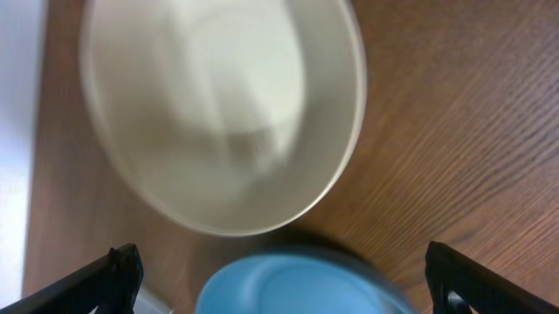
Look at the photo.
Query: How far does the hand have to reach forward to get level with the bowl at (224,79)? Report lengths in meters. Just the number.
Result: 0.160
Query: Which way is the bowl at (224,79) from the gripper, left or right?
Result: left
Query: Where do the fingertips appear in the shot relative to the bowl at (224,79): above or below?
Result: below
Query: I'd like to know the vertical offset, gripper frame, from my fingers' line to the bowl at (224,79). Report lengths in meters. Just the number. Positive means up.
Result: +0.032
